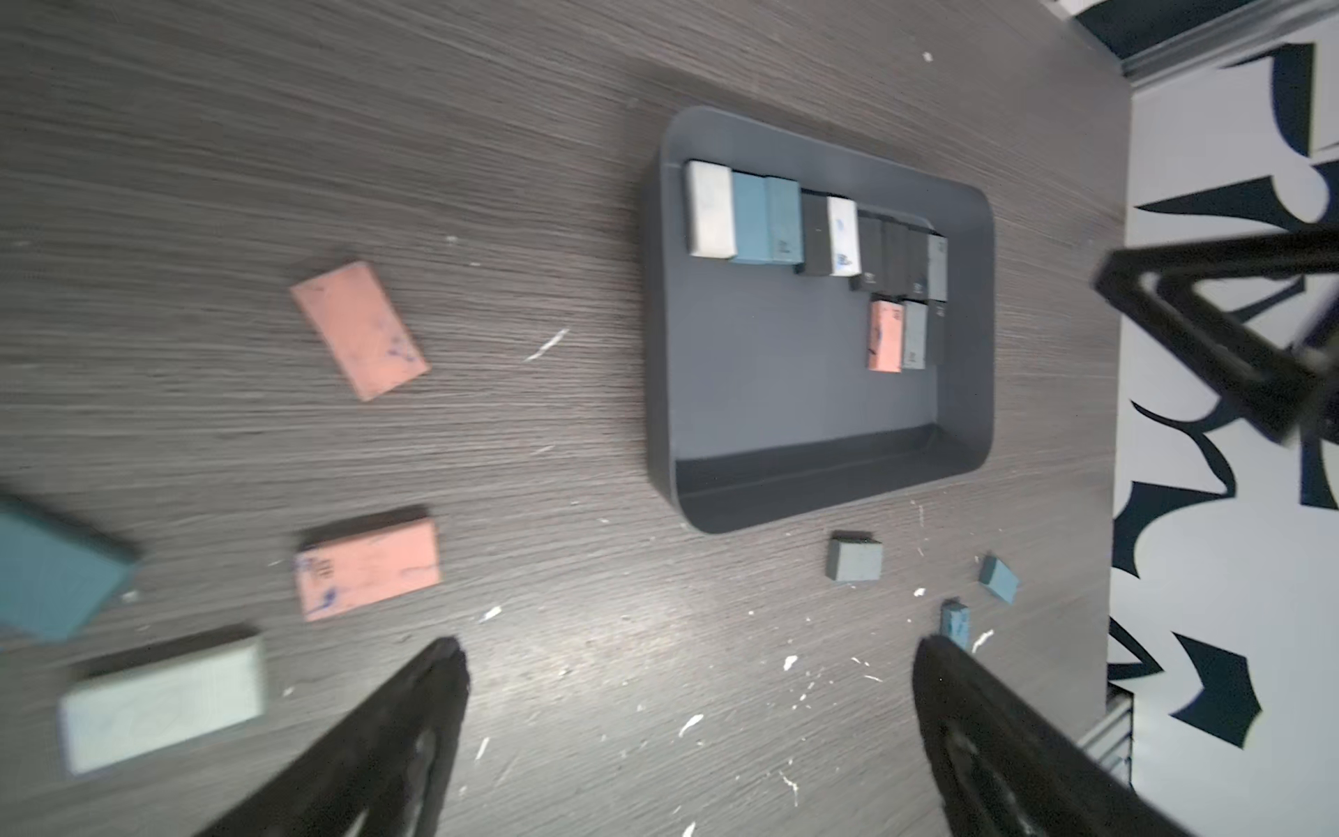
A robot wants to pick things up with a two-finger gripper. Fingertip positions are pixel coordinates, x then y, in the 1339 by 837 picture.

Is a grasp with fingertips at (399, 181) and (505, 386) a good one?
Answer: No

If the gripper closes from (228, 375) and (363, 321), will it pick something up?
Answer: No

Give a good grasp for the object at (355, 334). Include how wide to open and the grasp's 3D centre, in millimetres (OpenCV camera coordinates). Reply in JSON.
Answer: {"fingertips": [[298, 363], [426, 306]], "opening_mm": 48, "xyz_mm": [-124, -26, 182]}

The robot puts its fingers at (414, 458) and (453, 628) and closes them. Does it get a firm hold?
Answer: Yes

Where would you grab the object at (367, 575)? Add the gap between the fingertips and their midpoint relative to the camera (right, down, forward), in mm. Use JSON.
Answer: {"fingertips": [[364, 500], [383, 623]], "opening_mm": 47, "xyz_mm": [-123, 60, 186]}

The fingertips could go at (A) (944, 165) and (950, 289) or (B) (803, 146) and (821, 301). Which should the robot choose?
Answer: B

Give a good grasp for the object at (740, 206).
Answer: [[612, 482], [682, 441]]

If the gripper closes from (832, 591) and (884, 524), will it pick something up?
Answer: No

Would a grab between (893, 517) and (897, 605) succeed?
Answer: No

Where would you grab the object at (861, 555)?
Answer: [[847, 593], [855, 522]]

